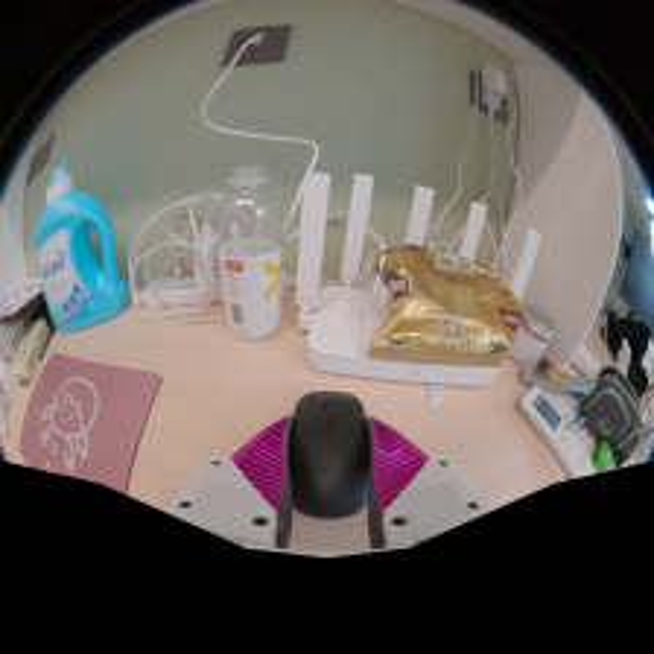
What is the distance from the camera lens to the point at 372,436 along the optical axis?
0.403ft

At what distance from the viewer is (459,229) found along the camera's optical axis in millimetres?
366

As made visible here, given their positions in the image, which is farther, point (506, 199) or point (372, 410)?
point (506, 199)

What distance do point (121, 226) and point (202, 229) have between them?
18.1 centimetres

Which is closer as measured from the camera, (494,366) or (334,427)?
(334,427)

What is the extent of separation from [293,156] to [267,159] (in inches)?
1.40

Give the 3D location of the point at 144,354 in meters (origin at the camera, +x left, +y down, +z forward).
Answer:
(0.218, 0.034, 0.245)

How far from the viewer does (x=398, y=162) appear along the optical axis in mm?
301

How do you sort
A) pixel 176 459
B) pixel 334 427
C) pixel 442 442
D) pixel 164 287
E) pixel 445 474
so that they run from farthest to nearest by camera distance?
1. pixel 164 287
2. pixel 442 442
3. pixel 176 459
4. pixel 334 427
5. pixel 445 474

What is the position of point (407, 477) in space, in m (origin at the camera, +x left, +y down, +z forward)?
(-0.032, 0.061, 0.086)

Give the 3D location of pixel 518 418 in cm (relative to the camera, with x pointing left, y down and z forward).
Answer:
(-21.9, 10.6, 21.5)

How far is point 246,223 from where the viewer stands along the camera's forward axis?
214 millimetres

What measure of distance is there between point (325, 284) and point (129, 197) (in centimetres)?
35.9

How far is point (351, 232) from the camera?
297 millimetres

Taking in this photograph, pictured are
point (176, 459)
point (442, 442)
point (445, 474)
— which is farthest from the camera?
point (442, 442)

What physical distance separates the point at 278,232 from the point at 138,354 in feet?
0.719

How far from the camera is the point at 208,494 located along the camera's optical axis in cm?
6.8

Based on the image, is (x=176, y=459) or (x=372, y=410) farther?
(x=372, y=410)

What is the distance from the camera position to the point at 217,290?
1.000ft

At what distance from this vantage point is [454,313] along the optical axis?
220 millimetres

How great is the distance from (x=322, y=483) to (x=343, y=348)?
0.489 ft

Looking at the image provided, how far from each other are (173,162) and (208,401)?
327mm

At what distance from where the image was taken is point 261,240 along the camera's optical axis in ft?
0.736
